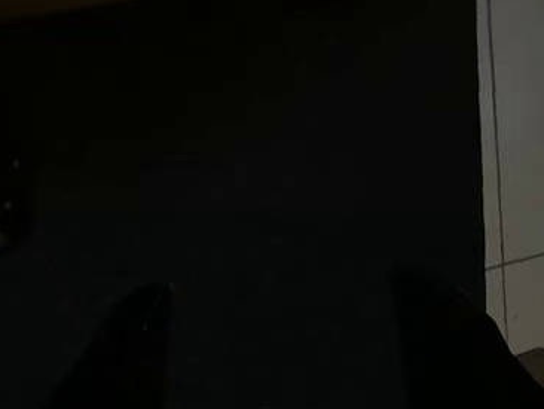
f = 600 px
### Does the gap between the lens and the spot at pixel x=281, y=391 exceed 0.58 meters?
Yes

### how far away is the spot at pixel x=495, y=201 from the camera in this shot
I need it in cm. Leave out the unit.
80.3

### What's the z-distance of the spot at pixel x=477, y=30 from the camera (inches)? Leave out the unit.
29.3

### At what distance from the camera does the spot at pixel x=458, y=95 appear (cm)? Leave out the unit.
75.1

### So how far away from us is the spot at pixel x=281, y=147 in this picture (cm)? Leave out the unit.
68.7

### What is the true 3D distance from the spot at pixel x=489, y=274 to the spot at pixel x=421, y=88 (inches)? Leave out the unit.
10.9

